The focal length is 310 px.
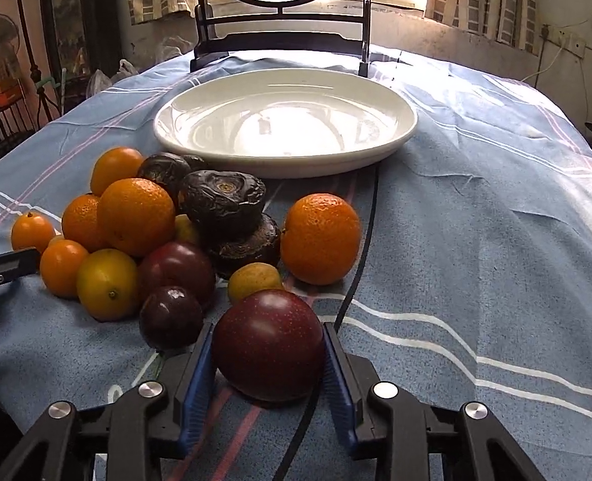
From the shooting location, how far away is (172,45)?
1195 millimetres

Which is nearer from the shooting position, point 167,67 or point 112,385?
point 112,385

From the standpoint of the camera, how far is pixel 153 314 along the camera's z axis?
0.106 meters

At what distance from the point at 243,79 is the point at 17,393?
39.8 centimetres

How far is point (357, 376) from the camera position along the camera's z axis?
8.5 cm

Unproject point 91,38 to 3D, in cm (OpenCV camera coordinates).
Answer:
(-102.8, -107.6, 111.1)

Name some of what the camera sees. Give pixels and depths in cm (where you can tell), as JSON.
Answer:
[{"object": "large dark red plum", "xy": [268, 348], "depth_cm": 10.0}, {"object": "black cable", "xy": [350, 297]}, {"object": "empty white plate", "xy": [285, 125], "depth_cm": 30.3}]

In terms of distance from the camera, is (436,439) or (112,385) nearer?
(436,439)

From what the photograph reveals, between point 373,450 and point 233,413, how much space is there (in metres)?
0.064

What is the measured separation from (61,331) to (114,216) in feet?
0.214

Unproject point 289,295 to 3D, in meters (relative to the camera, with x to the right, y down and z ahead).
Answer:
(-0.002, 0.021, 0.119)

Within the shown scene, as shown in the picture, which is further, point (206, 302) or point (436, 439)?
point (206, 302)

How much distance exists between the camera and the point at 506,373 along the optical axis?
118mm

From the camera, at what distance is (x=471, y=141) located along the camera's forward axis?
0.310 metres

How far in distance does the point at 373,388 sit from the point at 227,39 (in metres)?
0.696

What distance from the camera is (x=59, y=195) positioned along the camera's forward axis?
23.9 centimetres

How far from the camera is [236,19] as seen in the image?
0.523 metres

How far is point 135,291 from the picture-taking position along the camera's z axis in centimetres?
13.4
